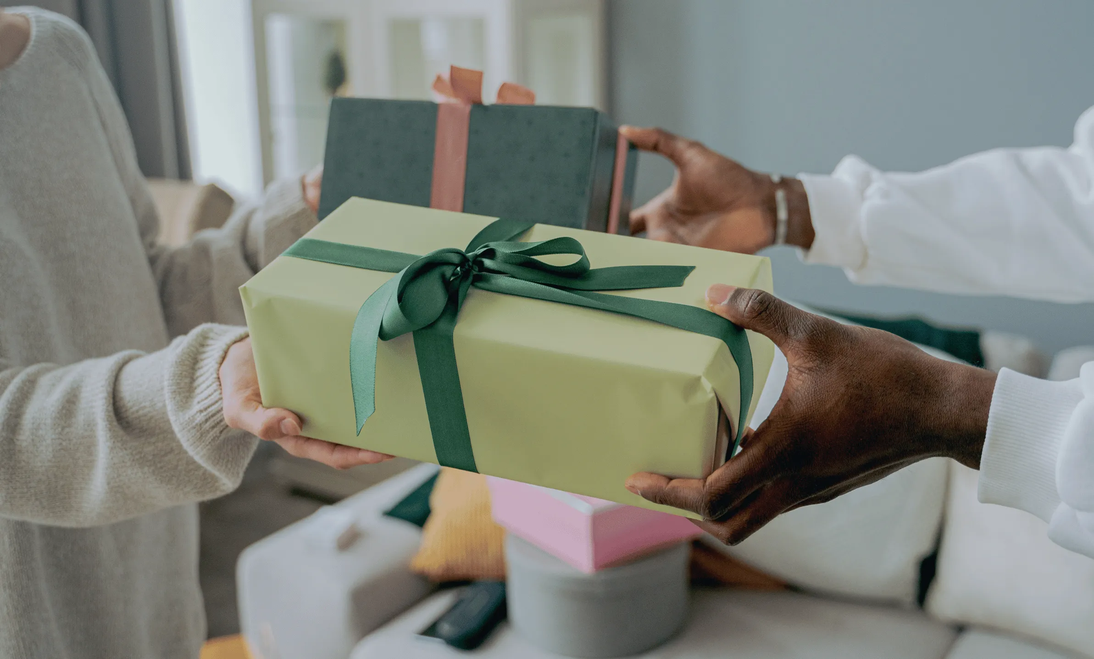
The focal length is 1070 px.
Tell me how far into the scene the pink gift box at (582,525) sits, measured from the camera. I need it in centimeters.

111.3

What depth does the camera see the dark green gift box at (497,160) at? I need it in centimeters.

82.5

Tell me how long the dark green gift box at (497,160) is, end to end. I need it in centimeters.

23.7

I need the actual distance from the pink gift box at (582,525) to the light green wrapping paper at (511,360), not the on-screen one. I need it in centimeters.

49.1

